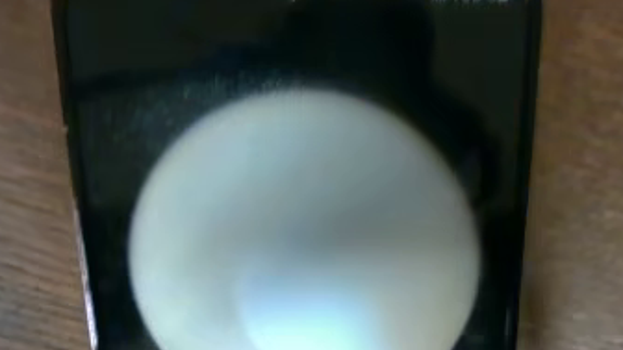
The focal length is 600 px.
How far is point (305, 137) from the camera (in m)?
0.095
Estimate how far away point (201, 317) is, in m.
0.103
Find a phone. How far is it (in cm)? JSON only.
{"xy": [301, 78], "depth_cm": 9.3}
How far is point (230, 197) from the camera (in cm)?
9.7
